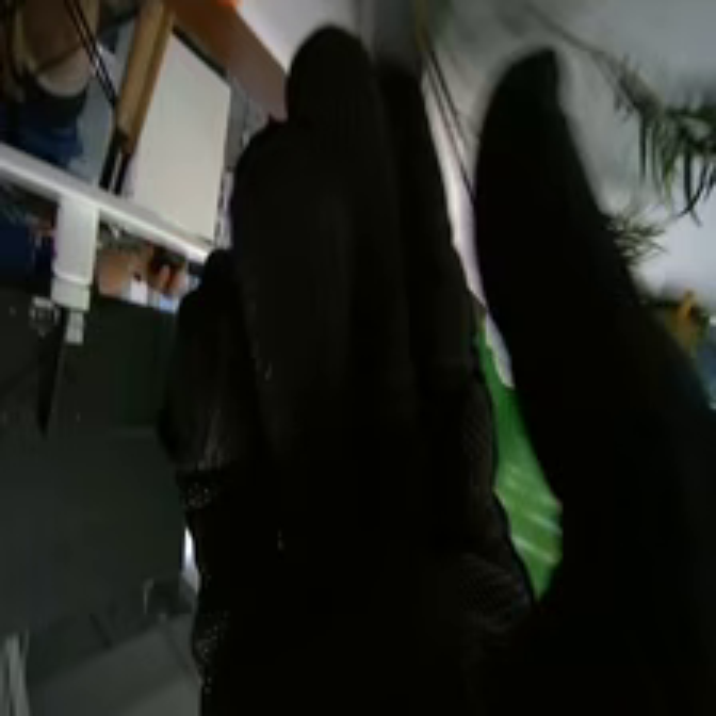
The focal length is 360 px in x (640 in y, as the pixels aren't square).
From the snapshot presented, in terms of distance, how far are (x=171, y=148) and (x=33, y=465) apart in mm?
1511

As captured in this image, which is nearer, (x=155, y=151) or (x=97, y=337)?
(x=97, y=337)

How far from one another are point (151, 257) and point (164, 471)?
1.053 feet

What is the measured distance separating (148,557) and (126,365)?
242 mm

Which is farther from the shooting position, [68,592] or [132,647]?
[132,647]

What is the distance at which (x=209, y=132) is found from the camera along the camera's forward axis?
2.033 metres

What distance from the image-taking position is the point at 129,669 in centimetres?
274.9

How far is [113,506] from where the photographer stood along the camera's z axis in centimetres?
71.6

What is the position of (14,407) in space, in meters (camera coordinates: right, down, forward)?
(-0.572, 0.048, 0.591)

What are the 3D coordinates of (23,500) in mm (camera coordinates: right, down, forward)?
(-575, 139, 611)

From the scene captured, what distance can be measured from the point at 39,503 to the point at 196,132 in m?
1.625

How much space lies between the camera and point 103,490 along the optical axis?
2.304 ft

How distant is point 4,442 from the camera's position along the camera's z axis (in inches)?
23.10

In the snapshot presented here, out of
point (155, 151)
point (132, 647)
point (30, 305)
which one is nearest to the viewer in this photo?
point (30, 305)

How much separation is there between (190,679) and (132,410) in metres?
2.602

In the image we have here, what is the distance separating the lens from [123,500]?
73.0 cm

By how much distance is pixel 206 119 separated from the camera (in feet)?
6.625

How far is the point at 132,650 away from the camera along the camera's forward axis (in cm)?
291.1

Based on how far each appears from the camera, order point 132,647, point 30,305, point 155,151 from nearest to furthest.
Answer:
point 30,305, point 155,151, point 132,647

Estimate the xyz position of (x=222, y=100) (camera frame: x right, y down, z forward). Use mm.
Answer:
(-809, -833, 2088)

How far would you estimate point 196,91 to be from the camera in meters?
1.970

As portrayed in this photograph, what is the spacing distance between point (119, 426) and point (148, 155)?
4.551ft
